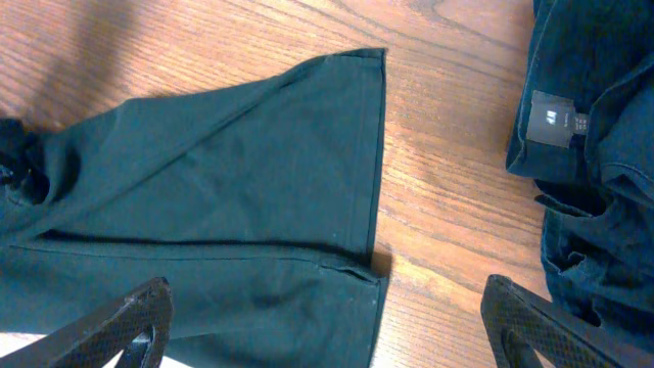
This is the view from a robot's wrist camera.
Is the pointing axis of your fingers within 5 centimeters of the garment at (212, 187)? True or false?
False
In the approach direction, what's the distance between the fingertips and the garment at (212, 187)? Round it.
21 centimeters
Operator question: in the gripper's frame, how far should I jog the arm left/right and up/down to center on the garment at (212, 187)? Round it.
Left by 11 centimeters / down by 6 centimeters
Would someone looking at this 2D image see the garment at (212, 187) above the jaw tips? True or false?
True
